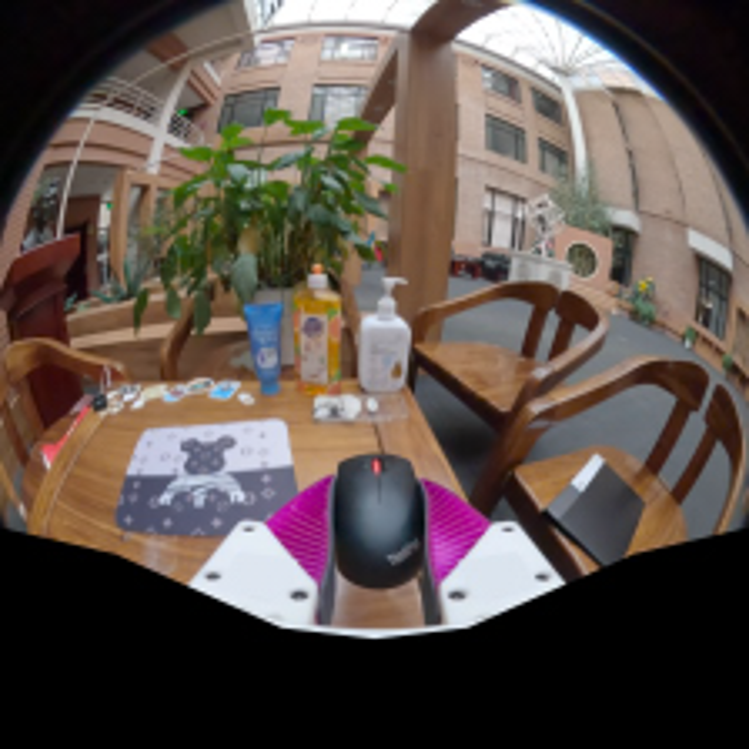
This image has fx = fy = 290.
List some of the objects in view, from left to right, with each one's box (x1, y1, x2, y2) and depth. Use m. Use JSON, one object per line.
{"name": "gray mouse pad", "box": [117, 421, 298, 535], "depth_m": 0.302}
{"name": "blue squeeze tube", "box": [244, 301, 284, 395], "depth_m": 0.452}
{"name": "yellow dish soap bottle", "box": [294, 264, 341, 395], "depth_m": 0.443}
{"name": "white pump bottle", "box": [358, 278, 411, 395], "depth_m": 0.487}
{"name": "wooden chair", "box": [408, 281, 609, 428], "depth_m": 0.962}
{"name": "green potted plant", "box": [548, 160, 612, 237], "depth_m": 5.121}

